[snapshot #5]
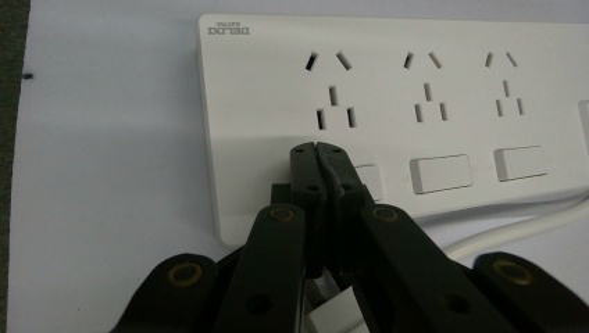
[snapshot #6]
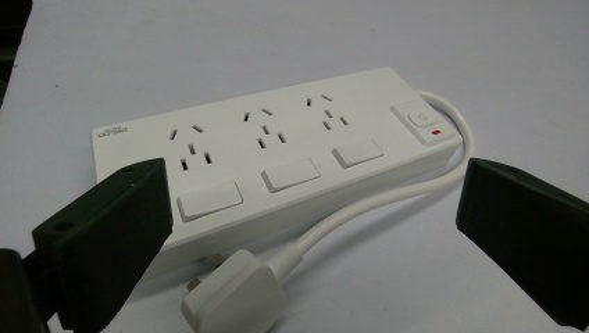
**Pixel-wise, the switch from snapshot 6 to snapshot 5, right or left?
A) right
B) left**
A

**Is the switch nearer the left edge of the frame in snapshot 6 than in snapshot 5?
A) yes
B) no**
A

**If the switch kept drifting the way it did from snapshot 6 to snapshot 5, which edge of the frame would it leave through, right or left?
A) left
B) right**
B

